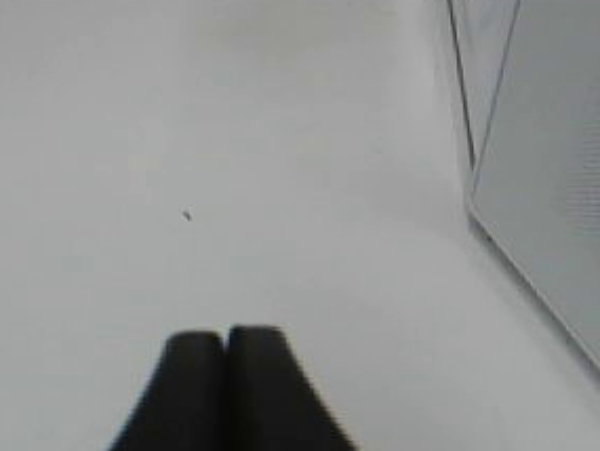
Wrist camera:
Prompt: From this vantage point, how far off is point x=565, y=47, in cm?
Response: roughly 36.1 centimeters

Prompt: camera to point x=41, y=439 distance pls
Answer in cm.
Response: roughly 39.2 centimeters

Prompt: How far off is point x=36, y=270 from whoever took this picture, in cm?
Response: roughly 44.5 centimeters

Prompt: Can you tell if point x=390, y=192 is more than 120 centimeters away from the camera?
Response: nope

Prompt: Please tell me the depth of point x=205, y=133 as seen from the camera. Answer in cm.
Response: roughly 50.4 centimeters

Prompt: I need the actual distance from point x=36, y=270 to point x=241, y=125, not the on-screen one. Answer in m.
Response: roughly 0.126 meters

